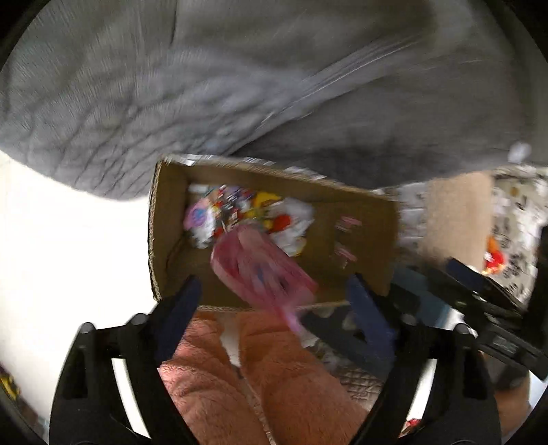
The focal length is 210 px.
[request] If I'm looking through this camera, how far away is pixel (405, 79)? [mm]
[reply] 82 mm
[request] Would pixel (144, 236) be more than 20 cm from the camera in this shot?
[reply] Yes
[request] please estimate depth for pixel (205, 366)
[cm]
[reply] 29.5 cm
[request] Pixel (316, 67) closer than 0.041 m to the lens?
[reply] No
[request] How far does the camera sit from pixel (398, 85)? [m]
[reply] 0.092 m
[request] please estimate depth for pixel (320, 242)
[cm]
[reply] 58.5 cm
